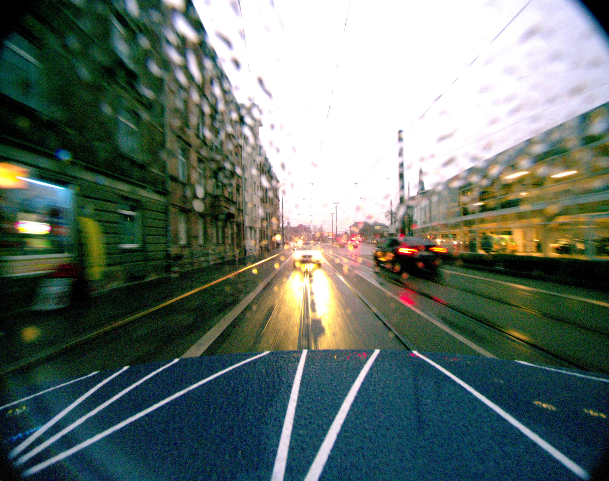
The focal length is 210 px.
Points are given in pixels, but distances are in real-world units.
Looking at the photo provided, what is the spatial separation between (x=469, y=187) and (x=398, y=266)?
1581 cm

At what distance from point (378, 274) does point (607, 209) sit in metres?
11.2

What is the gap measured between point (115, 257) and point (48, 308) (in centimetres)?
298

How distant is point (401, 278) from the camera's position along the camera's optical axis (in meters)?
8.70

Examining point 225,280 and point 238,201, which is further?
point 238,201

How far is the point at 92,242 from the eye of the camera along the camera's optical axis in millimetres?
6272

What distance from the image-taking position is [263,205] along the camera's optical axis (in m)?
33.4

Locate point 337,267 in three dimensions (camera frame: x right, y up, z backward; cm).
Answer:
(191, -149, -1281)

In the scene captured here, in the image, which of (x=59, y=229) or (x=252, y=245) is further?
(x=252, y=245)

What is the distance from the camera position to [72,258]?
20.7 ft

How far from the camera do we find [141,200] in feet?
28.9

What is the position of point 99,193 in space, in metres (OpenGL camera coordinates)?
(-6.80, 1.63, -7.07)

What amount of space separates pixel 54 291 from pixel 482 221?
23680mm

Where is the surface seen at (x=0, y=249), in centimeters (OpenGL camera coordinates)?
(-670, -13, -469)

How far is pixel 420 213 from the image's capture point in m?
32.3

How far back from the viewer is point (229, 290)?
7.89m

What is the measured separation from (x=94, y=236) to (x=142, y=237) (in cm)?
260

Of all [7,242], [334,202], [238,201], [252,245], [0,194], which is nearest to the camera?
[0,194]

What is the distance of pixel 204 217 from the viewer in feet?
47.7

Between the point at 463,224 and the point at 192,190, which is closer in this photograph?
the point at 192,190

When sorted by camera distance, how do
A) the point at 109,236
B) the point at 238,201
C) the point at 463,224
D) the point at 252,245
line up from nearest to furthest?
1. the point at 109,236
2. the point at 463,224
3. the point at 238,201
4. the point at 252,245

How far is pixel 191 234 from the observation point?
1258 cm

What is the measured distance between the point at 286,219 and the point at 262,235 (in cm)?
3250
